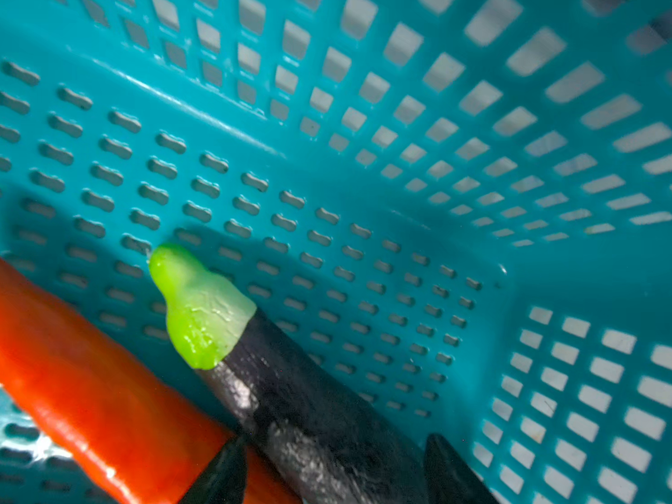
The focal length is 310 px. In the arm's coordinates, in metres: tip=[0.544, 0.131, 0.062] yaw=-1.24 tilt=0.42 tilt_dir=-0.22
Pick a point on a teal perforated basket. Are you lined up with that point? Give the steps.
Teal perforated basket: pixel (357, 112)
Going straight down, the gripper lands at: (327, 452)
Offset right in the picture ≈ 0.012 m
Offset up in the picture ≈ 0.097 m
Picture right, in the arm's axes = (cos(yaw), sin(yaw)) = (cos(-1.24), sin(-1.24)) = (0.325, -0.946)
Picture up, in the arm's axes = (-sin(yaw), cos(yaw)) = (0.946, 0.325)
Move = offset right × picture right + offset up × picture up = 0.012 × (0.325, -0.946) + 0.097 × (0.946, 0.325) = (0.096, 0.020) m
Target = tip + move = (0.544, 0.131) + (0.096, 0.020) = (0.640, 0.151) m
Distance to move = √(0.096² + 0.020²) = 0.098 m
Lined up (within 0.02 m)? 0.098 ≥ 0.02, so no
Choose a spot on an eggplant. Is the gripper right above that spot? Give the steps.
Eggplant: pixel (312, 426)
Going straight down, the gripper lands at: (327, 452)
Offset right in the picture ≈ -0.004 m
Offset up in the picture ≈ 0.008 m
Picture right, in the arm's axes = (cos(yaw), sin(yaw)) = (cos(-1.24), sin(-1.24)) = (0.325, -0.946)
Picture up, in the arm's axes = (-sin(yaw), cos(yaw)) = (0.946, 0.325)
Move = offset right × picture right + offset up × picture up = -0.004 × (0.325, -0.946) + 0.008 × (0.946, 0.325) = (0.006, 0.006) m
Target = tip + move = (0.544, 0.131) + (0.006, 0.006) = (0.550, 0.137) m
Distance to move = √(0.006² + 0.006²) = 0.008 m
Lined up (within 0.02 m)? 0.008 < 0.02, so yes
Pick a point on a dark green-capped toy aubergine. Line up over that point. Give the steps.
Dark green-capped toy aubergine: pixel (287, 392)
Going straight down, the gripper lands at: (327, 452)
Offset right in the picture ≈ -0.011 m
Offset up in the picture ≈ 0.017 m
Picture right, in the arm's axes = (cos(yaw), sin(yaw)) = (cos(-1.24), sin(-1.24)) = (0.325, -0.946)
Picture up, in the arm's axes = (-sin(yaw), cos(yaw)) = (0.946, 0.325)
Move = offset right × picture right + offset up × picture up = -0.011 × (0.325, -0.946) + 0.017 × (0.946, 0.325) = (0.013, 0.016) m
Target = tip + move = (0.544, 0.131) + (0.013, 0.016) = (0.557, 0.147) m
Distance to move = √(0.013² + 0.016²) = 0.021 m
Already lined up (within 0.02 m)? 0.021 ≥ 0.02, so no
